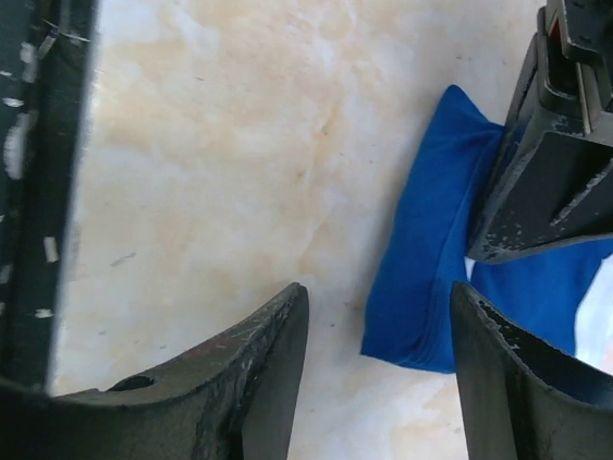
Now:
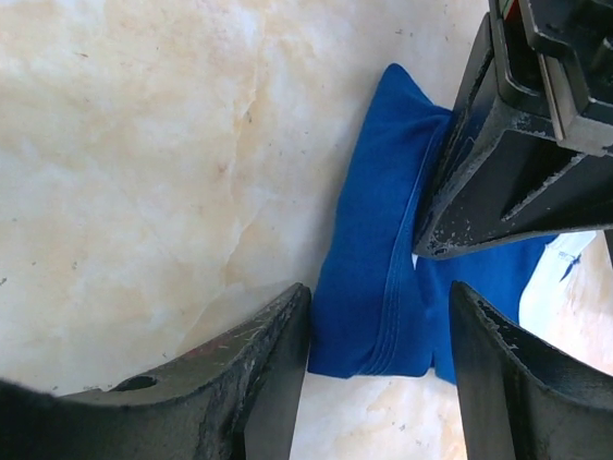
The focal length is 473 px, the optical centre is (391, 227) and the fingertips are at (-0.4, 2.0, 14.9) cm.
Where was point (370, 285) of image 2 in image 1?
[420, 283]
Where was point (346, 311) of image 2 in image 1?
[397, 305]
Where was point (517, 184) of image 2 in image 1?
[565, 189]
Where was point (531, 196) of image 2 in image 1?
[577, 199]
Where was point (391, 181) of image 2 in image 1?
[444, 188]
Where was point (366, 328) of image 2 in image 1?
[414, 321]
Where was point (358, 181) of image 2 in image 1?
[415, 188]
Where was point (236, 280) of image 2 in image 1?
[309, 271]
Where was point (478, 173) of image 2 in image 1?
[524, 175]
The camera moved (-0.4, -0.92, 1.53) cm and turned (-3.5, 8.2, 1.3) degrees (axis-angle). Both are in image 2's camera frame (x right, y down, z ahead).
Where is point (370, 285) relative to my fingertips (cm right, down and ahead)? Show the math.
Match in image 1: (420, 283)
Lens distortion: small
Without the rotation = (420, 283) rotated by (3.5, -8.2, -1.3) degrees = (353, 254)
Shift in y = 254 − 285 = -31 px
Pixels from centre = 254 − 227 = 27 px
Depth = (focal length × move down − pixels from centre × move ahead) ÷ shift = (473 × (-0.92) − 27 × 1.53) ÷ (-31) = (-435.16 − 41.31) ÷ (-31) = -476.47 ÷ (-31) = 15.4 cm
Right of the camera = (x − centre x) × depth ÷ focal length = (370 − 391) × 15.4 ÷ 473 = -0.7 cm
Down from the camera = (y − centre y) × depth ÷ focal length = (285 − 227) × 15.4 ÷ 473 = 1.9 cm
Offset = (right, down, depth) − fingertips = (-0.7, 1.9, 15.4) − (-0.4, 2.0, 14.9) = (-0.3, -0.1, 0.5) cm
Is that point where the fingertips would close? yes
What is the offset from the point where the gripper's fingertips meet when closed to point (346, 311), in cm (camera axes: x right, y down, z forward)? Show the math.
Match in image 1: (397, 305)
Lens distortion: small
Without the rotation = (397, 305) rotated by (3.5, -8.2, -1.3) degrees = (331, 277)
Shift in y = 277 − 311 = -34 px
Pixels from centre = 277 − 227 = 50 px
Depth = (focal length × move down − pixels from centre × move ahead) ÷ shift = (473 × (-0.92) − 50 × 1.53) ÷ (-34) = (-435.16 − 76.5) ÷ (-34) = -511.66 ÷ (-34) = 15.0 cm
Right of the camera = (x − centre x) × depth ÷ focal length = (346 − 391) × 15.0 ÷ 473 = -1.4 cm
Down from the camera = (y − centre y) × depth ÷ focal length = (311 − 227) × 15.0 ÷ 473 = 2.7 cm
Offset = (right, down, depth) − fingertips = (-1.4, 2.7, 15.0) − (-0.4, 2.0, 14.9) = (-1.0, 0.7, 0.1) cm
Is that point where the fingertips would close? yes
